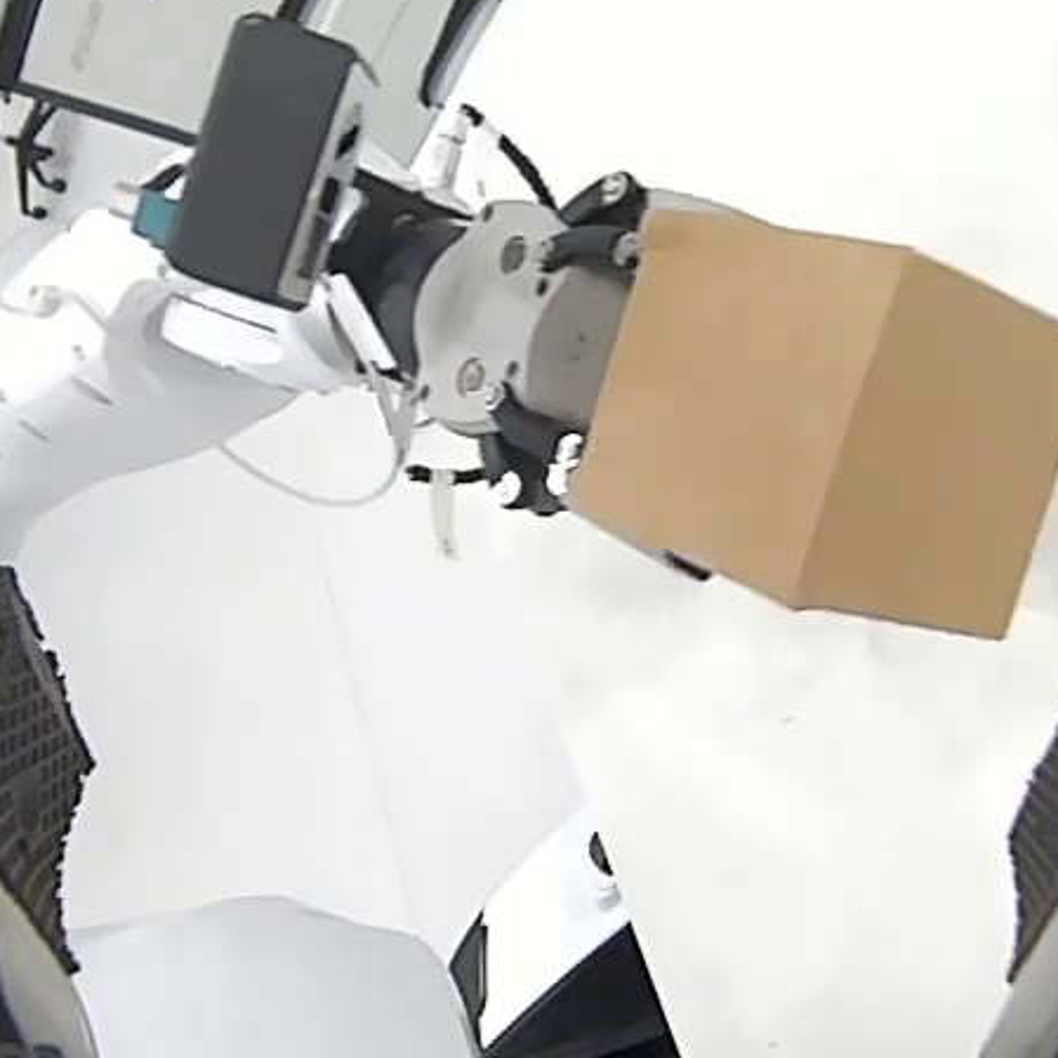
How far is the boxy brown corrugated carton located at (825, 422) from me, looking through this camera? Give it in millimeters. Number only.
244
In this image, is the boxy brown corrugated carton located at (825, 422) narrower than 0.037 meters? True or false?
false
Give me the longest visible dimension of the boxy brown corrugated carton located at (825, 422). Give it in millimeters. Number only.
115
